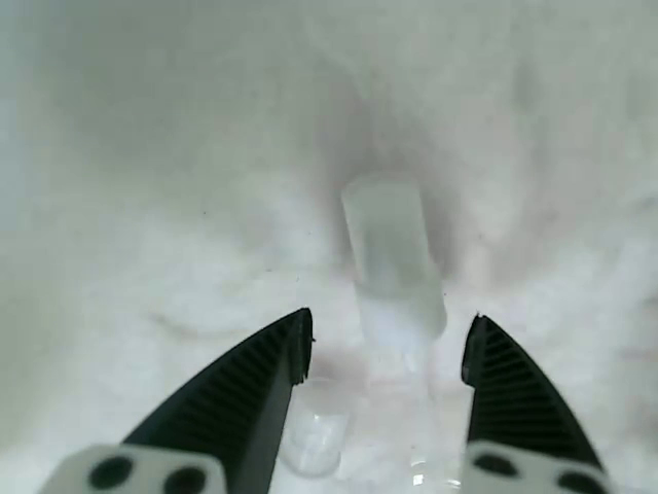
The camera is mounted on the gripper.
Prompt: For this image, is the spot at (290,309) less than 29 cm away from the camera?
Response: yes

Prompt: Looking at this photo, is the spot at (22,419) or the spot at (485,298) farther from where the picture was taken?
Response: I think the spot at (22,419).

Prompt: Report the depth value at the spot at (161,147).
Response: That's 12.3 cm.

Prompt: Tell me how far into the scene the spot at (116,458) sits, measured from the camera.
Response: The camera is 7.5 cm from the spot at (116,458).

Prompt: What distance separates the spot at (225,238) from the camera?
Response: It's about 13.4 cm away.

